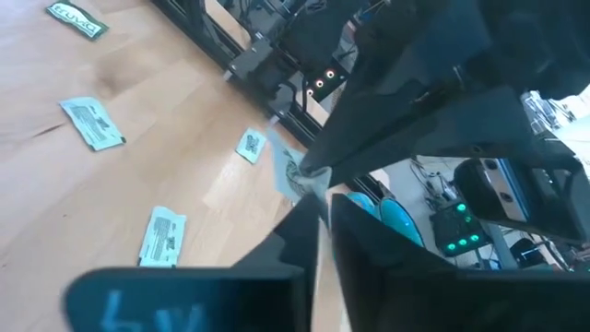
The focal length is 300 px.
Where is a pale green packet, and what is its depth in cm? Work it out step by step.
Pixel: (101, 134)
Edges: (76, 98), (110, 147)
Size in pixels = √((110 - 76)² + (147 - 98)²) = 60 px
True size ≈ 6.0 cm
Depth = focal length × true size / size in pixels = 300 × 6.0 / 60 = 30.0 cm
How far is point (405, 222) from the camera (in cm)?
46.0
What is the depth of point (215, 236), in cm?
32.1
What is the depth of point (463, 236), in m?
3.031
